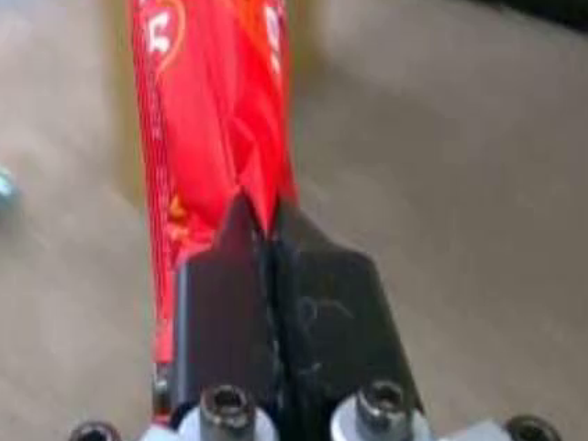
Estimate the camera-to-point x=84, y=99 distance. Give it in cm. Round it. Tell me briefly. I'd estimate 102 cm.
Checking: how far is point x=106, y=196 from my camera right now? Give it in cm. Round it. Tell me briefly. Its depth is about 85 cm.
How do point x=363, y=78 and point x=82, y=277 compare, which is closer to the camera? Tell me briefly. Point x=82, y=277 is closer to the camera.
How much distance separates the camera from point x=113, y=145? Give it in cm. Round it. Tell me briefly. Its depth is about 93 cm.
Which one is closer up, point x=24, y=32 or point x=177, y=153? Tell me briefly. It looks like point x=177, y=153 is nearer.
